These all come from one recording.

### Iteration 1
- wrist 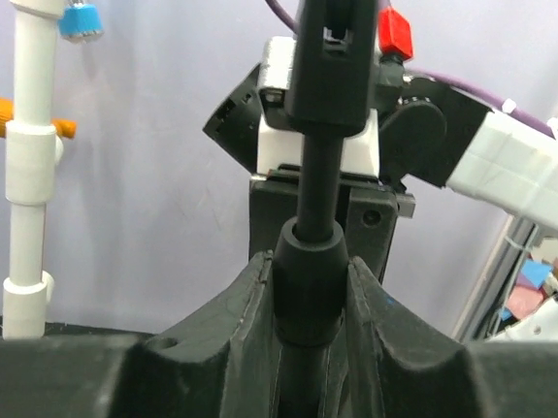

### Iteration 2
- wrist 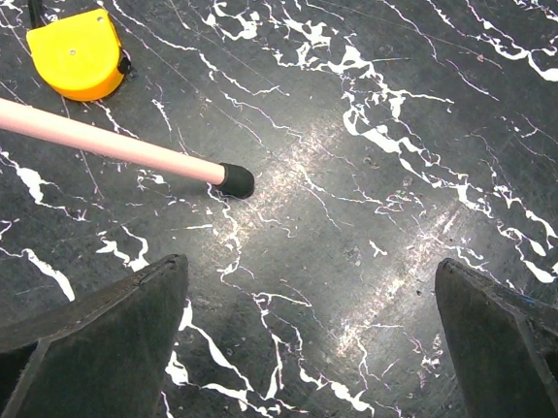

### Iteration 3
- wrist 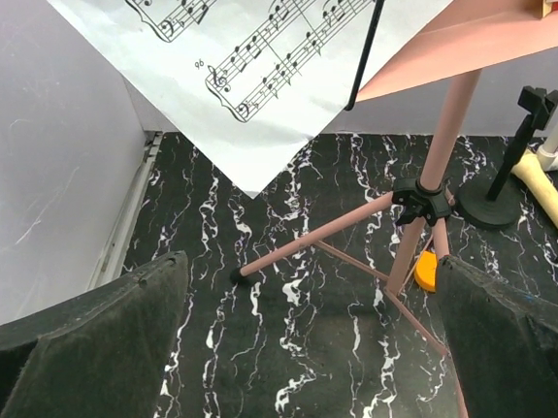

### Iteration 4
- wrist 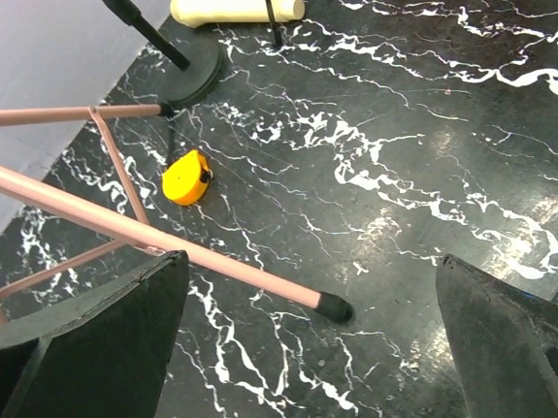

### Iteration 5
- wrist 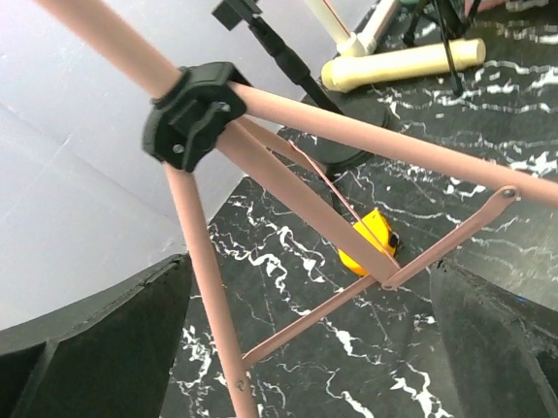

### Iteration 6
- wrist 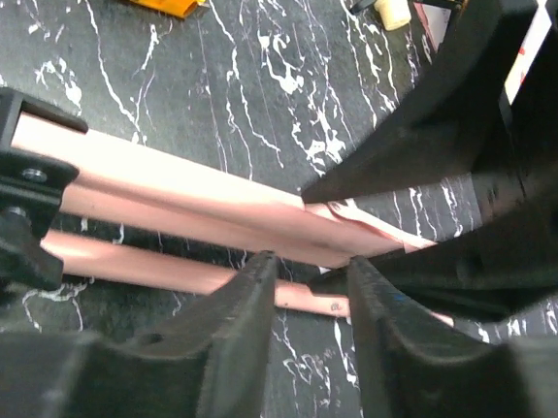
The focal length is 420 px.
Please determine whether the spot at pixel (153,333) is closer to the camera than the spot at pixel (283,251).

Yes

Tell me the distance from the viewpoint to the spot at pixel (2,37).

16.8 centimetres

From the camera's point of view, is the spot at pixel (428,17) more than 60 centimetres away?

No

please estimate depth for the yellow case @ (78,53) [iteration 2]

30.0 centimetres

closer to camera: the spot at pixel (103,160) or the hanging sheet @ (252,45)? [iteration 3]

The hanging sheet @ (252,45)

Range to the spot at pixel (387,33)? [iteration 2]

33.3 centimetres

